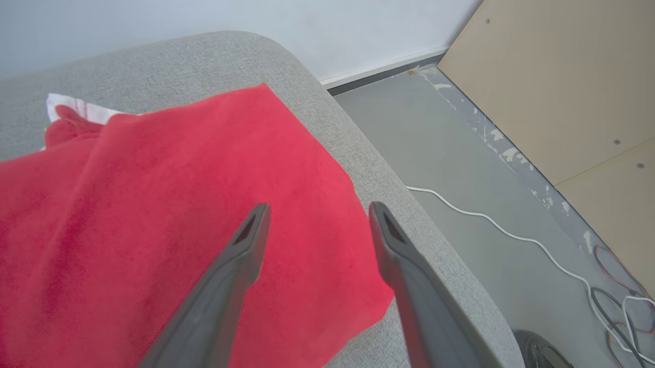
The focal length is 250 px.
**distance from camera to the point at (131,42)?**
32.8 cm

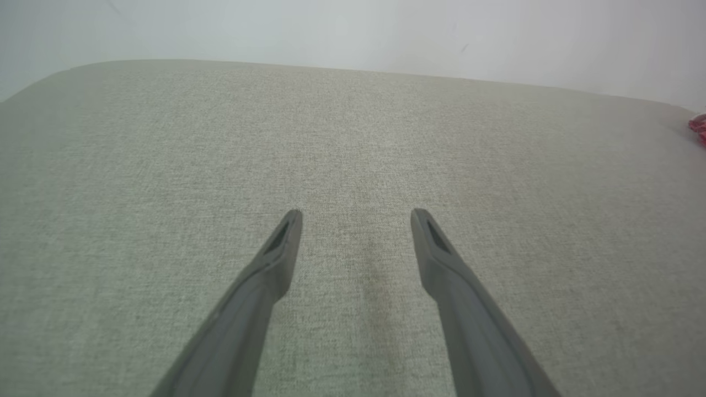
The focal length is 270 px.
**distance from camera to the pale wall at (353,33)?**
44.7 cm

